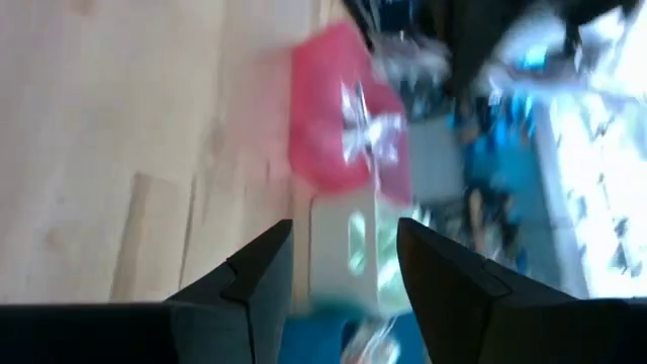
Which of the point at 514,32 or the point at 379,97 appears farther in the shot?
the point at 379,97

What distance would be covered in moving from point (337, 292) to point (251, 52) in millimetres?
251

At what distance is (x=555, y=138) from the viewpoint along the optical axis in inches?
118.02

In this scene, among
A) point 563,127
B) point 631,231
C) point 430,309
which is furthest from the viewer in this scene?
point 563,127

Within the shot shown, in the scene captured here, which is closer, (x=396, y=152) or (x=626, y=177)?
(x=396, y=152)

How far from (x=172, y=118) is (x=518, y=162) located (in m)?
3.418

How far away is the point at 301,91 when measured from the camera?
0.365 metres

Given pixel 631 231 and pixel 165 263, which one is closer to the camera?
pixel 165 263

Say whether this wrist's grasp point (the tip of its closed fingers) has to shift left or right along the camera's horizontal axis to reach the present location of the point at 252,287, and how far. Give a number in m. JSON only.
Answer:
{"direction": "left", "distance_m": 0.024}

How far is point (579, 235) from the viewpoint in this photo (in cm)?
271.0

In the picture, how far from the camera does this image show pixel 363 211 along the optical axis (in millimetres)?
337

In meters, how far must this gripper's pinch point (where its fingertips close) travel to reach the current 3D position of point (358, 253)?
0.226

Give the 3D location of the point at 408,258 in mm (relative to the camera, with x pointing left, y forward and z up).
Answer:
(-25, 95, -22)

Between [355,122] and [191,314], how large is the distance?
413mm

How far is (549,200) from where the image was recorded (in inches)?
112.62

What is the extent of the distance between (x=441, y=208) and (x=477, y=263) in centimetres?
318.3

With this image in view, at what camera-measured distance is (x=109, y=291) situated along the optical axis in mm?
178

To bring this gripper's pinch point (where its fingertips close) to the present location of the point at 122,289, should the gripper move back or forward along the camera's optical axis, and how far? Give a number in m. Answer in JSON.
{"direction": "forward", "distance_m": 0.076}

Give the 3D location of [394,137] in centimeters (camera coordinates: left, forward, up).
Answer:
(-11.3, 51.0, 6.7)

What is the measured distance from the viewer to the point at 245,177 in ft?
0.951

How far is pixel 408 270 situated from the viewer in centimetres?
9.5

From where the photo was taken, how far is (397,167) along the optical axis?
54.2 cm

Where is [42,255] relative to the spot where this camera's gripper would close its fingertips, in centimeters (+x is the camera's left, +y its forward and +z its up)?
(14.2, 4.6, -1.7)

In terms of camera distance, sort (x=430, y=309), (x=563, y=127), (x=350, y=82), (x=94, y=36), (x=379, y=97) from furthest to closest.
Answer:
1. (x=563, y=127)
2. (x=379, y=97)
3. (x=350, y=82)
4. (x=94, y=36)
5. (x=430, y=309)

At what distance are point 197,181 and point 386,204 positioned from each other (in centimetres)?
27.2

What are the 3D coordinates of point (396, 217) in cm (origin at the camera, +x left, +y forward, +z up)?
(-10.6, 46.7, -5.2)

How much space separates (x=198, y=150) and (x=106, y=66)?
7.8 centimetres
